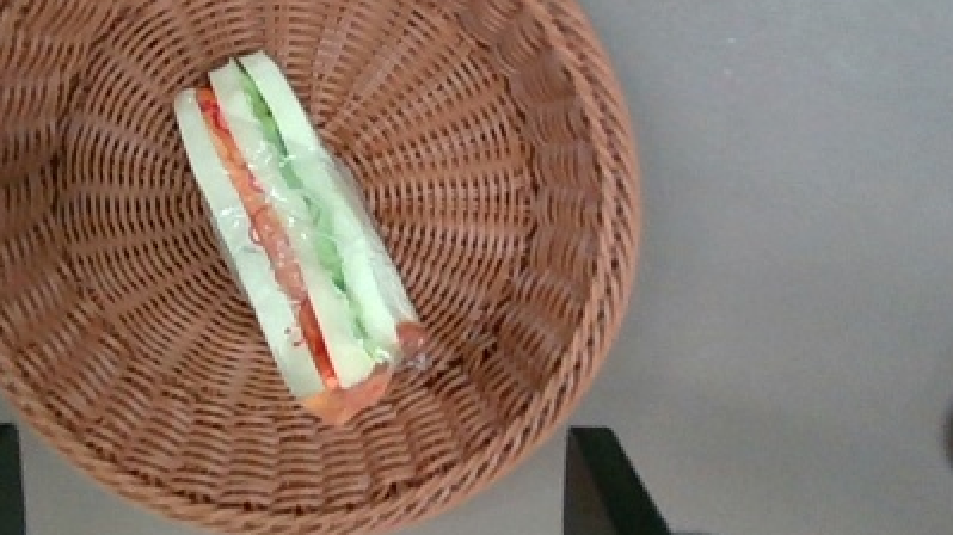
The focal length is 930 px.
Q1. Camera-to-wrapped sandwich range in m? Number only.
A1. 0.323

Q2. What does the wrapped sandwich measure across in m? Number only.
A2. 0.053

